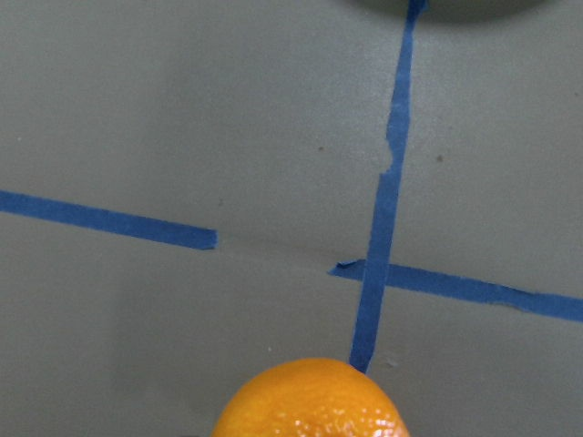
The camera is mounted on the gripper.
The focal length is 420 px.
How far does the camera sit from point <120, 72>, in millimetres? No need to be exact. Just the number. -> 207
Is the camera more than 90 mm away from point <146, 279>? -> yes
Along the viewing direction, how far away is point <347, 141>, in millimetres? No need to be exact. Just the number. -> 198
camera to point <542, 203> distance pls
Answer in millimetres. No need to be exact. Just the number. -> 190
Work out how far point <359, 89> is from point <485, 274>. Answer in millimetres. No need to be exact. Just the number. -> 103
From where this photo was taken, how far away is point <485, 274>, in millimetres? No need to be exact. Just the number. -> 185
